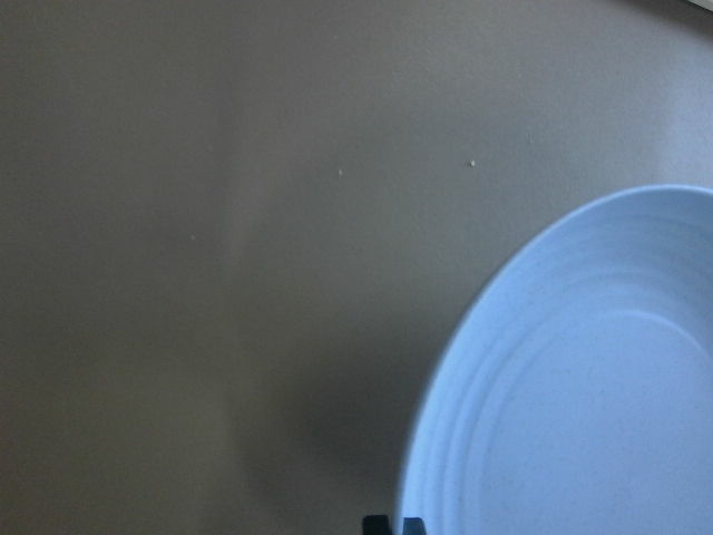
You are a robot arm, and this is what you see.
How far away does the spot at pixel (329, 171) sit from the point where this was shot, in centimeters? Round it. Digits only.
23

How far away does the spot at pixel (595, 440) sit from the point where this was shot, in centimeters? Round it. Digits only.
18

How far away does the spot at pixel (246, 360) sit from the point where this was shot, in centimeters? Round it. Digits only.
22

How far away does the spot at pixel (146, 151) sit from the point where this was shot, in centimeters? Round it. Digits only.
21

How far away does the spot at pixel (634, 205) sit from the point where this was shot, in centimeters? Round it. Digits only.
18

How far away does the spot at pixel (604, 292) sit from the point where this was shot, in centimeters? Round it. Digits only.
19

